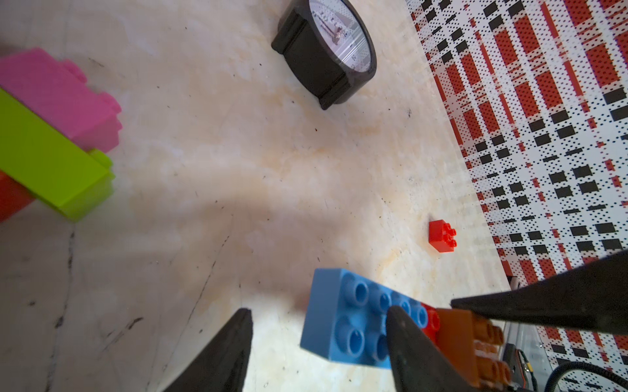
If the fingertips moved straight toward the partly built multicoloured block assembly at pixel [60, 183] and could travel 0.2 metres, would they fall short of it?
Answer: nope
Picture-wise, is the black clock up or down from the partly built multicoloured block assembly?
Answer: up
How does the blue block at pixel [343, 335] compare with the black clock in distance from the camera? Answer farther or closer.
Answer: closer
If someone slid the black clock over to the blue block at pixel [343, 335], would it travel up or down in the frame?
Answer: down
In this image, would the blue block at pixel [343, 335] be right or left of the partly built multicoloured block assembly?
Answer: right
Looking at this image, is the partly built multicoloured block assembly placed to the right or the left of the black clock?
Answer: left
